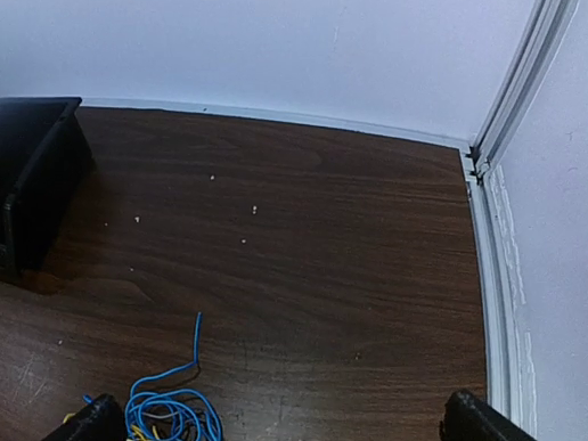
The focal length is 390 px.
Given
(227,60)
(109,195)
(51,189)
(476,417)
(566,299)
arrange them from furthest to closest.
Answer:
1. (227,60)
2. (109,195)
3. (51,189)
4. (566,299)
5. (476,417)

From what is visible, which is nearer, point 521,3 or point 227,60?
point 521,3

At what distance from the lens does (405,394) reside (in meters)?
0.269

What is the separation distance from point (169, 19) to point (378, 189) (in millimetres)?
296

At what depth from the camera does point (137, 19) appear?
37.8 centimetres

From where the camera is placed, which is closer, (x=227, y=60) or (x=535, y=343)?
(x=535, y=343)

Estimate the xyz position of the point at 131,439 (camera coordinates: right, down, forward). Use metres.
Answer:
(-0.117, 0.161, 0.234)

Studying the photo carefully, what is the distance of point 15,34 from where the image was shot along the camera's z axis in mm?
395

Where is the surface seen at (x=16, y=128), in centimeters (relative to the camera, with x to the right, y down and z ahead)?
(-31.7, -10.5, 35.5)

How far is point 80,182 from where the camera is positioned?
36.9 centimetres

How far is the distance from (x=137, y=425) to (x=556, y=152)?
0.423 m

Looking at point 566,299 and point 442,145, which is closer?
point 566,299

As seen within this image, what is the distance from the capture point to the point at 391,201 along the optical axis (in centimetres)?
38.0

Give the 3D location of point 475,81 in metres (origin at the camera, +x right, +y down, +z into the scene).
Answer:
(0.204, -0.154, 0.380)

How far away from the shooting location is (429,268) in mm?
336

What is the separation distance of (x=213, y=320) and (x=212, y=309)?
0.40 inches

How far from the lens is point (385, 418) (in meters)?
0.258

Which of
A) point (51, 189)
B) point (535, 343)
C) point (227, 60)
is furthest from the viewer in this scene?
point (227, 60)

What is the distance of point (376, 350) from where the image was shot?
0.291m

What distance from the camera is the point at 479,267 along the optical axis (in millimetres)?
340

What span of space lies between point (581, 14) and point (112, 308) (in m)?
0.493

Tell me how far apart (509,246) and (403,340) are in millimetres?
156

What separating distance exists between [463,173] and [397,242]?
13.4 cm
